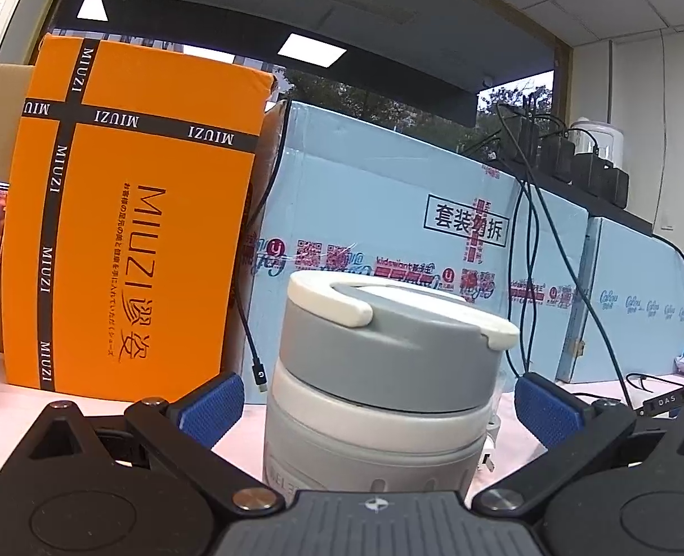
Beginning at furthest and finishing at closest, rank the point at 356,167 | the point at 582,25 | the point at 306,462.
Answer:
the point at 582,25, the point at 356,167, the point at 306,462

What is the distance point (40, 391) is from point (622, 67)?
3.234 metres

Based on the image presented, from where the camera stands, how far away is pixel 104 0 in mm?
2600

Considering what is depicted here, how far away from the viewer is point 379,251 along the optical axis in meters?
0.416

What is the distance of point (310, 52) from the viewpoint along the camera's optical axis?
3426 mm

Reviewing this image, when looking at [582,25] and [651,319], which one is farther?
[582,25]

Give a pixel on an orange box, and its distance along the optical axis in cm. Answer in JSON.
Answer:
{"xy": [135, 223], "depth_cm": 29.7}

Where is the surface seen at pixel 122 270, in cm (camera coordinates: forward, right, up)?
(30.0, -17.3, 0.6)

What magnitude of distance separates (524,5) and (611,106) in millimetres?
910

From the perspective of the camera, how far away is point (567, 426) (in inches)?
3.84

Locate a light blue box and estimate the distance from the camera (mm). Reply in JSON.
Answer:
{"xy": [405, 223], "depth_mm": 425}

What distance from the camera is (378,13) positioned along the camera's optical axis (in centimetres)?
280.5

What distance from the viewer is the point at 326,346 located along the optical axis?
0.114 meters

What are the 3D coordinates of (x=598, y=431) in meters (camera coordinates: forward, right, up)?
(0.077, 0.057, -0.035)

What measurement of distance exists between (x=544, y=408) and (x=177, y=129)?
0.992 feet

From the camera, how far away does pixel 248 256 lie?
1.201ft

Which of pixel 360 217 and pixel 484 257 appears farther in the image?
pixel 484 257

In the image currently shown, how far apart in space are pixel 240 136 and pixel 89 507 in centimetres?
30.4

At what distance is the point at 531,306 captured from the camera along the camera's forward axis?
1.716 ft
